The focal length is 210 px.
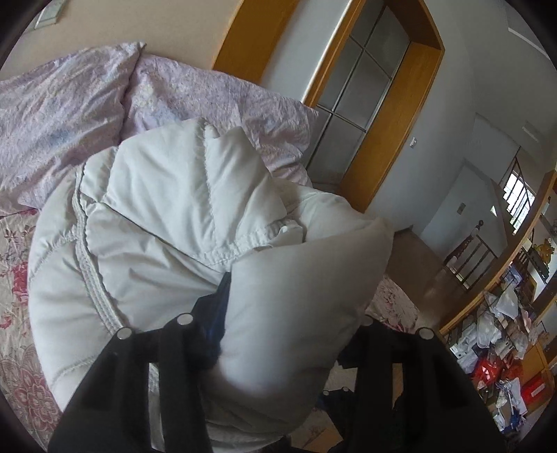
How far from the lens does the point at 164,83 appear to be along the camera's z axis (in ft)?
1.110

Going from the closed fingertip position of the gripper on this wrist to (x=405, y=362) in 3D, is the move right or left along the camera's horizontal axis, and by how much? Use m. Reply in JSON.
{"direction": "right", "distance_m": 0.051}

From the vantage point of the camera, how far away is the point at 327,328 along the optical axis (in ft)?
0.223

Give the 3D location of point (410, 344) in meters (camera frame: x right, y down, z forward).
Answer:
(0.053, 0.046, 0.063)

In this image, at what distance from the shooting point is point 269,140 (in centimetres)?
52.6

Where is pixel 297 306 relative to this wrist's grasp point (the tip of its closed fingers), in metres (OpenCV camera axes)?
(0.007, -0.008, -0.063)

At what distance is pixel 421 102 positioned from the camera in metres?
1.053

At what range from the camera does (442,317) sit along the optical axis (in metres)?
2.004

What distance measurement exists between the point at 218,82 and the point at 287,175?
12.23 inches

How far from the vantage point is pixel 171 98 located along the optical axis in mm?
351

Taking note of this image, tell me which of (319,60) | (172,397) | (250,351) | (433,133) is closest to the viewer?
(172,397)

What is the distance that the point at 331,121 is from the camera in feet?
3.893

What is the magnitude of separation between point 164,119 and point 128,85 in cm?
13.1

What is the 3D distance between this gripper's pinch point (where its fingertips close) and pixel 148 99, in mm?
435

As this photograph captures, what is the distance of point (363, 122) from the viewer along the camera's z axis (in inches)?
52.85

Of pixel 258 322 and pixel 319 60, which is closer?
pixel 258 322

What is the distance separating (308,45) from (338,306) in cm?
77.5

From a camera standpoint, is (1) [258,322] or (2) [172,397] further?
(1) [258,322]

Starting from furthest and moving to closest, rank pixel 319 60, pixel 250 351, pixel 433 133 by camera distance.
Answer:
pixel 433 133
pixel 319 60
pixel 250 351

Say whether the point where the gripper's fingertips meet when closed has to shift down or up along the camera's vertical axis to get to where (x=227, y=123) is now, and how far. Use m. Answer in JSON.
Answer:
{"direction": "up", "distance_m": 0.269}

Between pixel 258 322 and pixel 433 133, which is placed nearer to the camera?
pixel 258 322

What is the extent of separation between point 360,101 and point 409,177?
0.925 meters

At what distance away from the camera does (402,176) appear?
62.45 inches

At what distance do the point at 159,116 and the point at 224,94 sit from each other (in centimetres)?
15.9

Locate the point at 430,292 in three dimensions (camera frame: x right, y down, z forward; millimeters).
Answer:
(2168, 913, 2345)

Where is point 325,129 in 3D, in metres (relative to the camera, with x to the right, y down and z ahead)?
(0.299, -0.610, 1.210)

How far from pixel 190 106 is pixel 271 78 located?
313 millimetres
